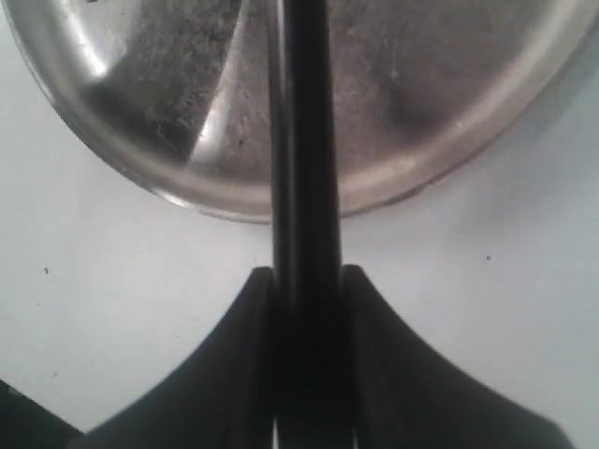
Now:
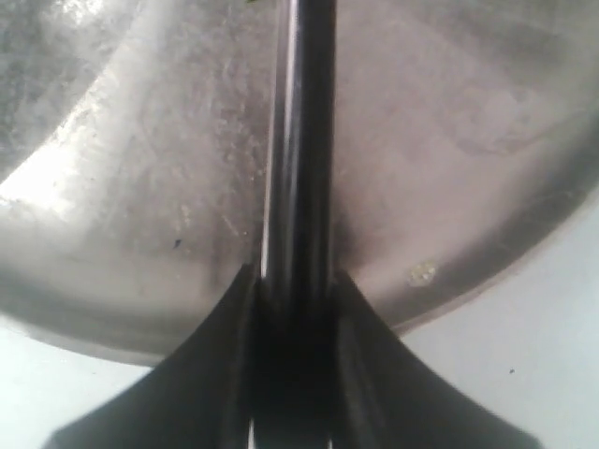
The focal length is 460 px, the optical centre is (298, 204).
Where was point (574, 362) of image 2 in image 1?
[525, 270]
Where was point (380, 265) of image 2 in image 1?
[364, 174]
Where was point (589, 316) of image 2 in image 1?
[541, 233]
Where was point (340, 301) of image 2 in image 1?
on the gripper
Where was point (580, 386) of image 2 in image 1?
[530, 291]
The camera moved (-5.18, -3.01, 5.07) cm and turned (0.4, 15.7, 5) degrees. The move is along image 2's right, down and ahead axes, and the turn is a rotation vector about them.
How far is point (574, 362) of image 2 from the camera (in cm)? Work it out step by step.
In image 1: (525, 270)
Lens distortion: small
Corrected for the turn = (525, 270) rotated by (-0.4, -15.7, -5) degrees = (388, 254)
Shift in x = 388 - 574 = -186 px
Pixels from centre = 388 - 298 = 90 px
Depth = (focal length * move right - pixels from centre * move ahead) / shift = (460 * (-5.18) - 90 * 5.07) / (-186) = (-2382.8 - 456.3) / (-186) = -2839.1 / (-186) = 15.3 cm
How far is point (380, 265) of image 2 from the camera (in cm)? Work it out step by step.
In image 1: (364, 174)
Lens distortion: small
Corrected for the turn = (364, 174) rotated by (-0.4, -15.7, -5) degrees = (235, 177)
Shift in x = 235 - 380 = -145 px
Pixels from centre = 235 - 298 = -63 px
Depth = (focal length * move right - pixels from centre * move ahead) / shift = (460 * (-5.18) - (-63) * 5.07) / (-145) = (-2382.8 - (-319.41)) / (-145) = -2063.39 / (-145) = 14.2 cm
